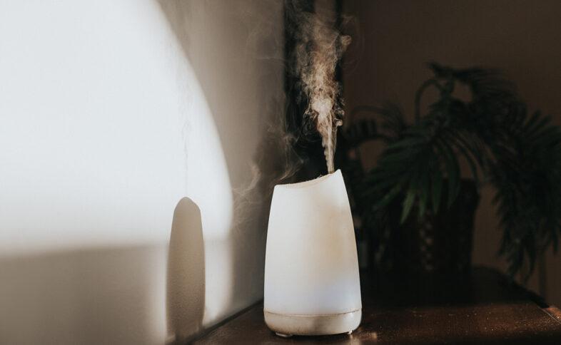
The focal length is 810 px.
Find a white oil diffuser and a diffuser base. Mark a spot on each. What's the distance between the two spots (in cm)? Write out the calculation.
White oil diffuser: pixel (312, 260), depth ≈ 90.2 cm
Diffuser base: pixel (313, 323), depth ≈ 90.2 cm
Difference in the image plane ≈ 7.1 cm
Depth difference = 90.2 − 90.2 = 0.0 cm
Distance = √(difference in the image plane² + depth difference²) = √(7.1² + 0.0²) = 7.1 cm
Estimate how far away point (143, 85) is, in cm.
85.5
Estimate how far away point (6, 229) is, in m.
0.685
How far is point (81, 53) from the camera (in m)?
0.762
